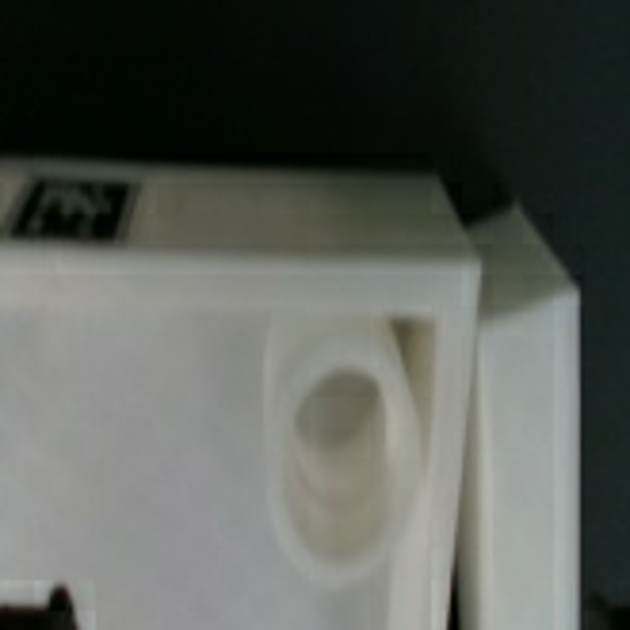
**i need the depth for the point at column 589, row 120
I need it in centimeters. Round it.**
15 centimeters

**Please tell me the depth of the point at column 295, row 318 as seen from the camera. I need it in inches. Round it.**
5 inches

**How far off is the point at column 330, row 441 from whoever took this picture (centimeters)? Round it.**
15 centimeters

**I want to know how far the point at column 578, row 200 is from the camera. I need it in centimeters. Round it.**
15 centimeters

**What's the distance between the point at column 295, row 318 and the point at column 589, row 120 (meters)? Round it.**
0.08 meters

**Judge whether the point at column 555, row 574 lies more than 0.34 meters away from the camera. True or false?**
false

